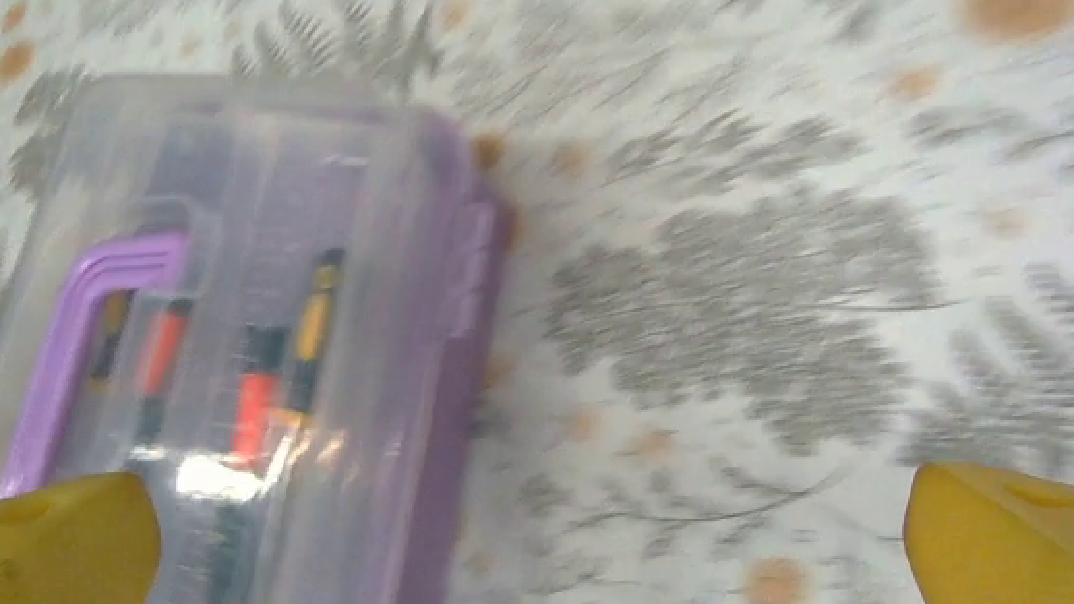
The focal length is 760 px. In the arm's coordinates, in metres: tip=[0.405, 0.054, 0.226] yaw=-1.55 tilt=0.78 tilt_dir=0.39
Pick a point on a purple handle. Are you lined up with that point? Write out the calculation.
Purple handle: pixel (140, 262)
Going straight down, the gripper lands at: (718, 453)
Error right in the picture ≈ -0.177 m
Error up in the picture ≈ 0.068 m
Picture right, in the arm's axes = (cos(yaw), sin(yaw)) = (cos(-1.55), sin(-1.55)) = (0.021, -1.000)
Picture up, in the arm's axes = (-sin(yaw), cos(yaw)) = (1.000, 0.021)
Move = error right × picture right + error up × picture up = -0.177 × (0.021, -1.000) + 0.068 × (1.000, 0.021) = (0.064, 0.178) m
Target = tip + move = (0.405, 0.054) + (0.064, 0.178) = (0.469, 0.232) m
Distance to move = √(0.064² + 0.178²) = 0.189 m
Lined up (within 0.02 m)? 0.189 ≥ 0.02, so no
